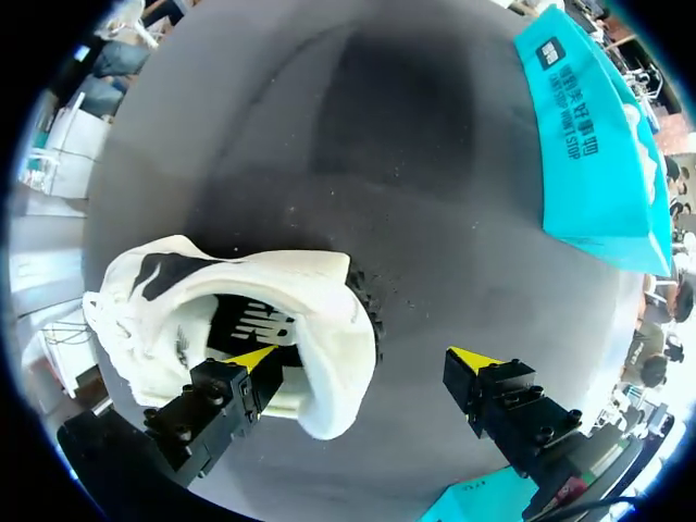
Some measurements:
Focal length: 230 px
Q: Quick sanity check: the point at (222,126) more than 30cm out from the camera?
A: nope
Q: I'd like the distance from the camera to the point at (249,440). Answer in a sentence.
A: The camera is separated from the point at (249,440) by 19.0cm.
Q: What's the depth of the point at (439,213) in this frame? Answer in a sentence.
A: The distance between the lens and the point at (439,213) is 18.8cm.
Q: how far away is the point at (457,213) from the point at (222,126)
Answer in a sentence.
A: In the real scene, the point at (222,126) and the point at (457,213) are separated by 24.1cm, point to point.
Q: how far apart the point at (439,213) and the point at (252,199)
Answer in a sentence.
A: The point at (439,213) and the point at (252,199) are 16.1cm apart.
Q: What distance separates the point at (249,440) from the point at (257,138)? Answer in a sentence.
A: The point at (257,138) lies at a distance from the point at (249,440) of about 32.8cm.
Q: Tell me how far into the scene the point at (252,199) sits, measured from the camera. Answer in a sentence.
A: The distance from the camera to the point at (252,199) comes out to 17.2cm.
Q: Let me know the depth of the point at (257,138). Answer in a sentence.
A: From the viewpoint of this photo, the point at (257,138) is 16.7cm away.
